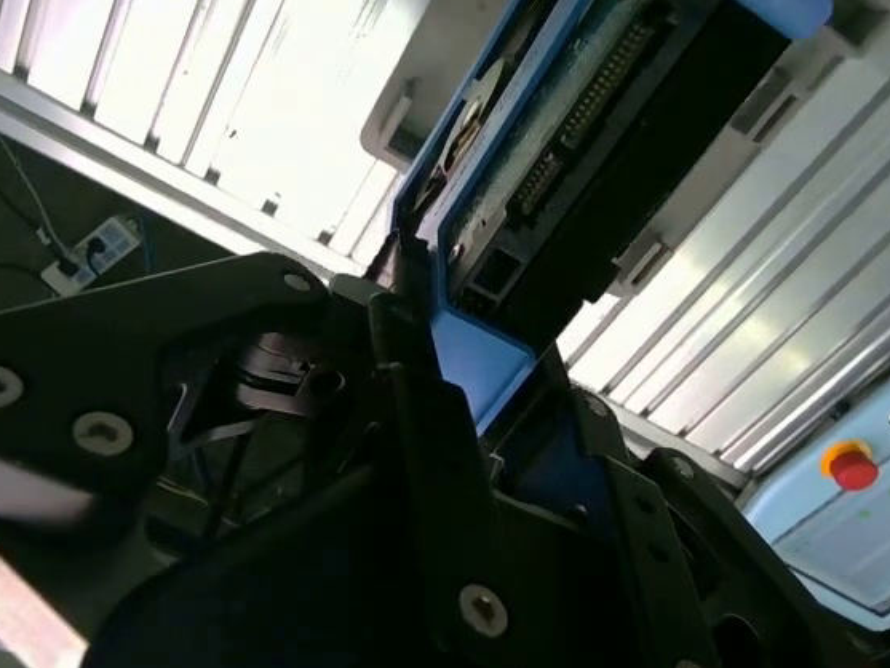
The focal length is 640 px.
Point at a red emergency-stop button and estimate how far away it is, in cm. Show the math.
Pixel: (852, 467)
Opposite edges: (836, 443), (859, 489)
Span in pixels = √((859 − 836)² + (489 − 443)²) = 51 px
Real span ≈ 3.6 cm
Distance = focal length × real span / span in pixels = 640 × 3.6 / 51 = 45.2 cm
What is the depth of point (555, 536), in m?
0.088
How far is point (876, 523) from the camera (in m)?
0.513
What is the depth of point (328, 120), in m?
0.378
